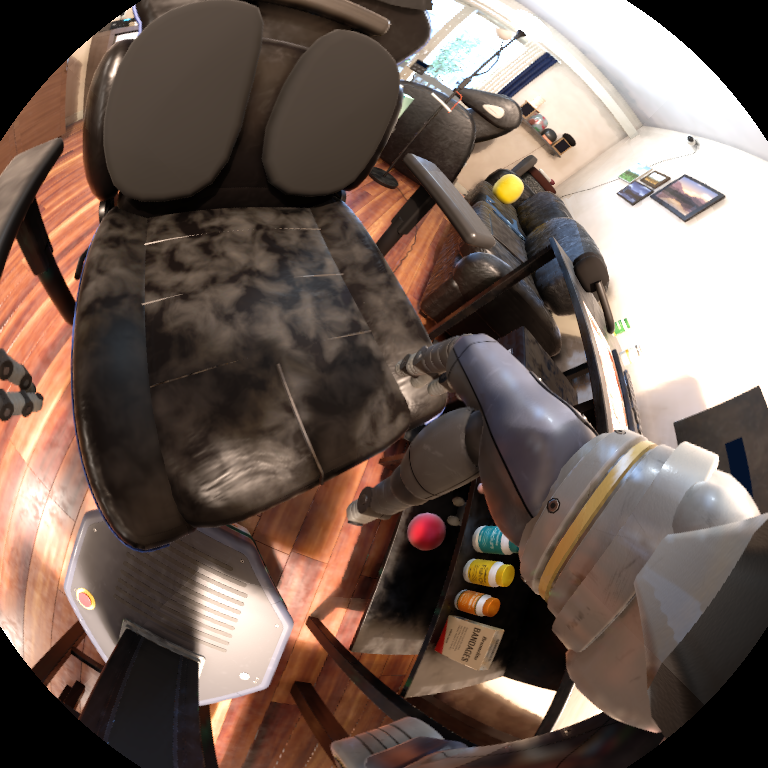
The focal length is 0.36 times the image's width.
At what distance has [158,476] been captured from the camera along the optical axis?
21.6 centimetres

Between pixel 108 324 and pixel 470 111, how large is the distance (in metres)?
2.582

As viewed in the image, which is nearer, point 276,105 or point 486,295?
point 276,105

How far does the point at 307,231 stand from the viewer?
1.472ft

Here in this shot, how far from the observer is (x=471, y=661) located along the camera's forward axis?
262 millimetres

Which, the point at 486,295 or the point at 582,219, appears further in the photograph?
the point at 582,219

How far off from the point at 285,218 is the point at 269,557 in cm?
84.2

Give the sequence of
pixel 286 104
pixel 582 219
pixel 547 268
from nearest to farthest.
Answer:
1. pixel 286 104
2. pixel 547 268
3. pixel 582 219

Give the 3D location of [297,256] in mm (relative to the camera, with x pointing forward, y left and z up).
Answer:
(416, 147, 217)

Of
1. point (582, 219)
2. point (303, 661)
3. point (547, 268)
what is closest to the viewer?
point (303, 661)

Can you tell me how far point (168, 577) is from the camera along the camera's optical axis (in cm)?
30.5

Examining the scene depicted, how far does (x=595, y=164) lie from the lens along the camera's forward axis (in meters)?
1.545

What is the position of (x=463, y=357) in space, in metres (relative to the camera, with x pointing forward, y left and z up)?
(0.121, -0.036, 0.012)

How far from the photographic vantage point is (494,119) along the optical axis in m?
1.249

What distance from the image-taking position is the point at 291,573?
0.635 m

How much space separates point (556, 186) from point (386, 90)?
318.6 centimetres

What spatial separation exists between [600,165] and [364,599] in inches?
145.99

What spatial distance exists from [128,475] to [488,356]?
337mm

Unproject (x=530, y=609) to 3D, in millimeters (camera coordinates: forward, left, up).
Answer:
(463, -378, -582)

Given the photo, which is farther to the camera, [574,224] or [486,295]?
[574,224]

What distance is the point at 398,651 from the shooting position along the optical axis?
0.477m

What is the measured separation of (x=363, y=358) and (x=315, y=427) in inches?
5.33

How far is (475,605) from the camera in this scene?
1.135ft
